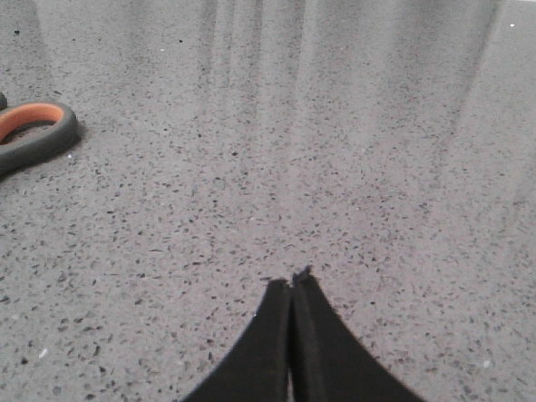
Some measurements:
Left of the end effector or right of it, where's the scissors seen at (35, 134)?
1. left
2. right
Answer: 1. left
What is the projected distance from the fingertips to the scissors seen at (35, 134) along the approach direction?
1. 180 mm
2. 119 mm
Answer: 2. 119 mm
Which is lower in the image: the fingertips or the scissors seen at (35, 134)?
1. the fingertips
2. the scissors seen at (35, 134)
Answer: 1. the fingertips
